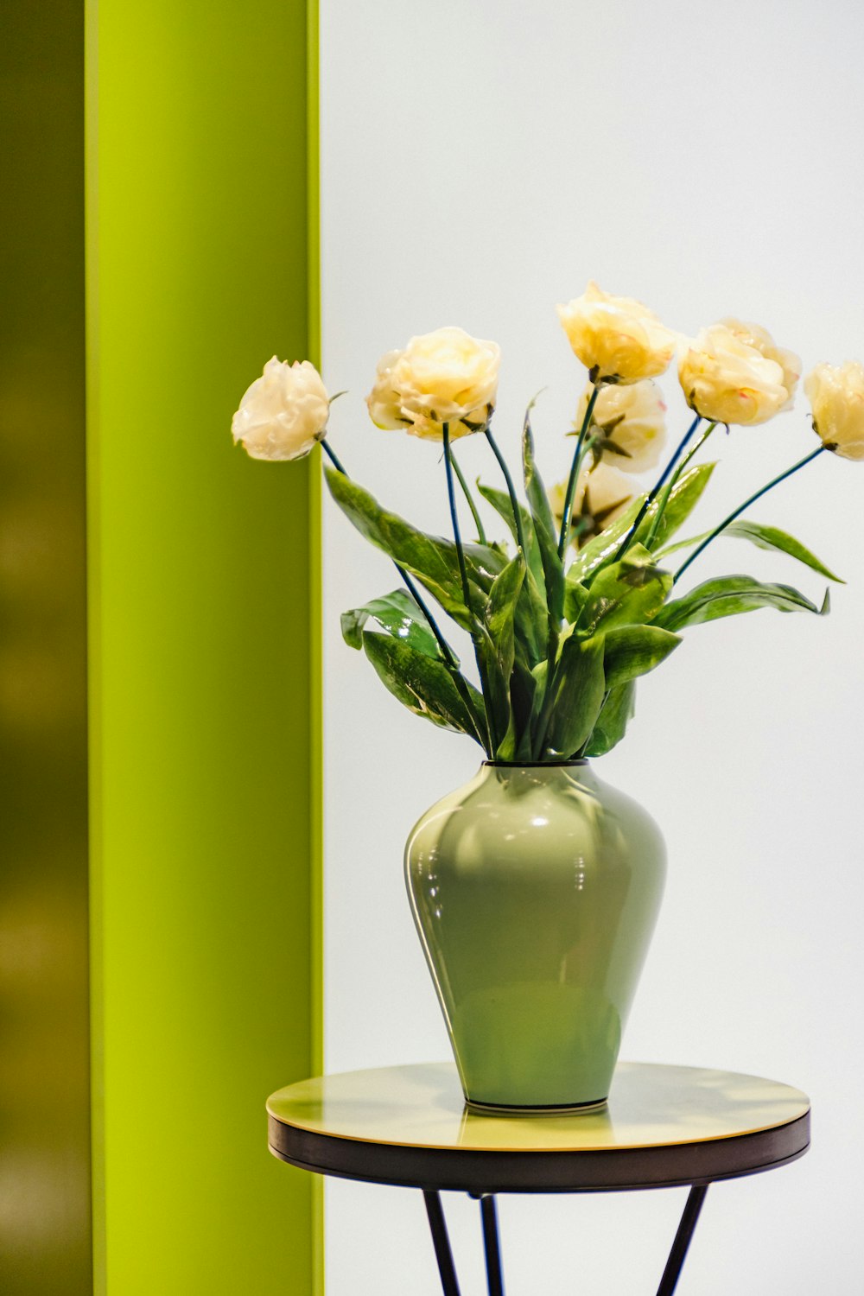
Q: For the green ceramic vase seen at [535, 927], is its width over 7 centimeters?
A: Yes.
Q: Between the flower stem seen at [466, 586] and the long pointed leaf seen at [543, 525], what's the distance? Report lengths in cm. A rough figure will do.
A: My estimate is 9 centimeters.
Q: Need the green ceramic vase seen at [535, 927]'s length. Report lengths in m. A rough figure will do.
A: Around 0.27 meters long.
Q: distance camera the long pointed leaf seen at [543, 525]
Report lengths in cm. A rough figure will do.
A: About 176 centimeters.
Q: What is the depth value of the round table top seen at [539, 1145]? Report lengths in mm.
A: About 1552 millimeters from the camera.
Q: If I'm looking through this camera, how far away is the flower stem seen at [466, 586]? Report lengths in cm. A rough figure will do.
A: Somewhere near 173 centimeters.
